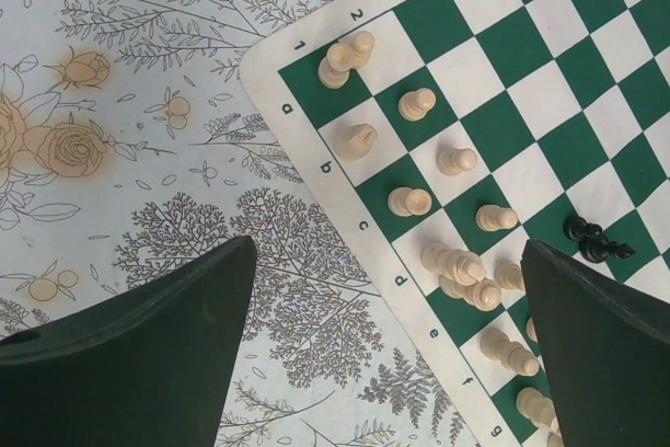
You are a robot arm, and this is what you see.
<question>How far in the gripper's pointing direction does the green-and-white checked chessboard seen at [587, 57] lie beyond the fingertips (mm)?</question>
<answer>177 mm in the pointing direction.</answer>
<question>Straight-line distance, gripper fingertips to the small black chess pawn seen at [580, 230] (mm)?</question>
<answer>The small black chess pawn seen at [580, 230] is 181 mm away.</answer>
<question>From the wrist camera view, is the green-and-white checked chessboard on the gripper's left side? Answer yes or no.</question>
<answer>No</answer>
